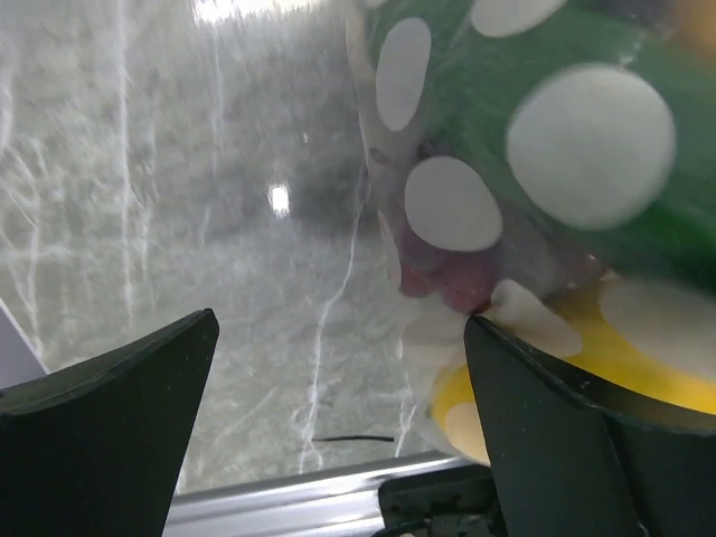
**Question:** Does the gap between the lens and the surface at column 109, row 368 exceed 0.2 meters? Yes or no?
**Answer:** no

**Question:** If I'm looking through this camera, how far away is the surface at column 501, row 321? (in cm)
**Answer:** around 13.2 centimeters

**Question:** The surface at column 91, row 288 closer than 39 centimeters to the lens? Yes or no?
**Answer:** yes

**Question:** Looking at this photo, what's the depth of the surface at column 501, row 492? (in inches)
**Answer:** around 4.5 inches

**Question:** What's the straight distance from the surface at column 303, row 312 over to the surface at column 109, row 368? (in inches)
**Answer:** around 5.3 inches

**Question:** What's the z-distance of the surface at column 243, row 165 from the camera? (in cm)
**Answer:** around 18.9 centimeters

